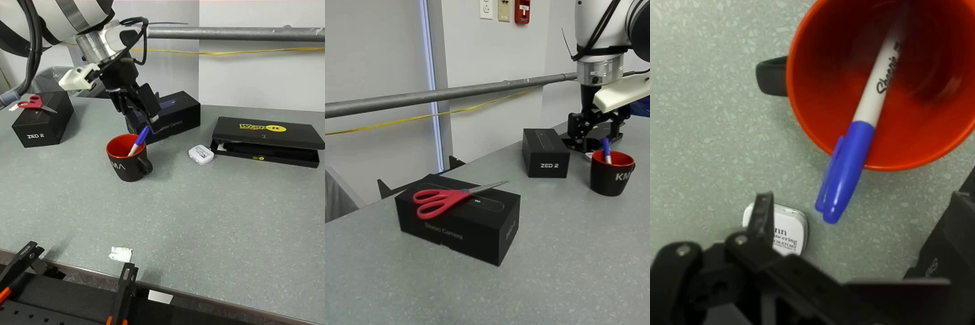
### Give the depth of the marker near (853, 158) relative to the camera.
That's 154mm.

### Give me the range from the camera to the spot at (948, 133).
Roughly 151mm from the viewpoint.

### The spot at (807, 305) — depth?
Roughly 80mm from the viewpoint.

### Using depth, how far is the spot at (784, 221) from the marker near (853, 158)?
They're about 155mm apart.

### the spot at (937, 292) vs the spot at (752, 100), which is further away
It's the spot at (752, 100).

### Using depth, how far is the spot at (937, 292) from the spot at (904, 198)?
Best guess: 179mm.

